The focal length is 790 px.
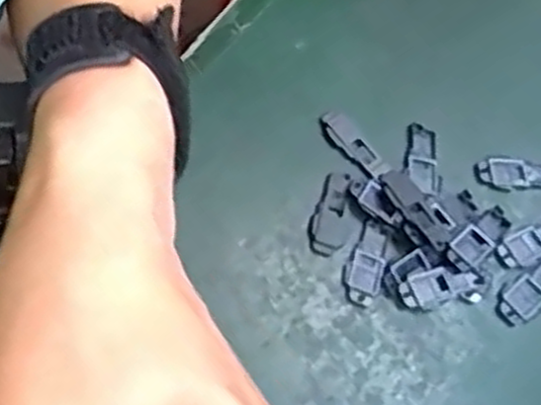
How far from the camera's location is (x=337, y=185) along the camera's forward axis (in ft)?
1.241

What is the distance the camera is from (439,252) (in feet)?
1.225

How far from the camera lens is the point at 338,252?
0.368 metres

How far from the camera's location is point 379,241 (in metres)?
0.374

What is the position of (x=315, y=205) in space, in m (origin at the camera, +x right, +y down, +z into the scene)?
(0.018, 0.000, 0.374)

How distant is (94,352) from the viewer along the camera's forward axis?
0.160 m

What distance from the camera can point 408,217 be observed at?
37.5 centimetres

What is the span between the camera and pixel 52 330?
162 mm

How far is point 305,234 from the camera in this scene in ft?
1.201

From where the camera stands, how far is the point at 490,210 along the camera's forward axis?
15.47 inches
